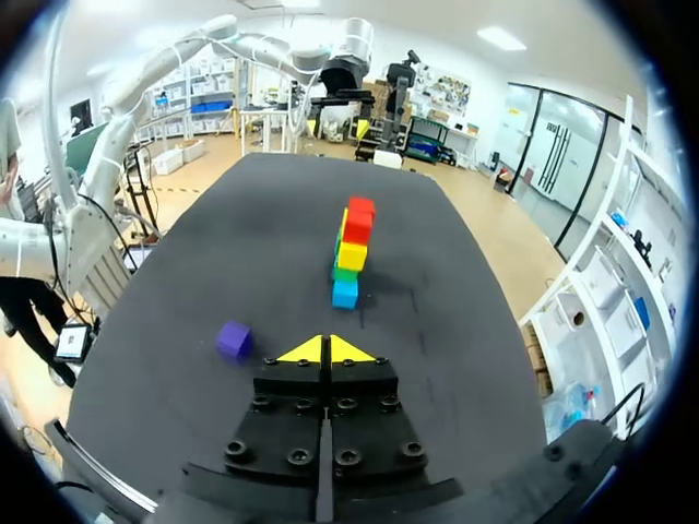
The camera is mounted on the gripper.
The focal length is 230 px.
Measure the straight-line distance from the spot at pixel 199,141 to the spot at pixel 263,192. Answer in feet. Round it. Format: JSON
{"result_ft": 10}
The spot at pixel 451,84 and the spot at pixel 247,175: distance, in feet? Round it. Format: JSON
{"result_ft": 15}
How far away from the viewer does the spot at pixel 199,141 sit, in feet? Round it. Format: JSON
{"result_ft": 9}
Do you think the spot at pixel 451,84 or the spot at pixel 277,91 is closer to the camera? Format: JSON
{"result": "spot at pixel 277,91"}
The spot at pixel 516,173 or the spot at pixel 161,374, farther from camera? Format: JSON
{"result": "spot at pixel 516,173"}
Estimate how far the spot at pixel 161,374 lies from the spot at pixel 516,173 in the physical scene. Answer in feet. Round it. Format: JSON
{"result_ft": 17}
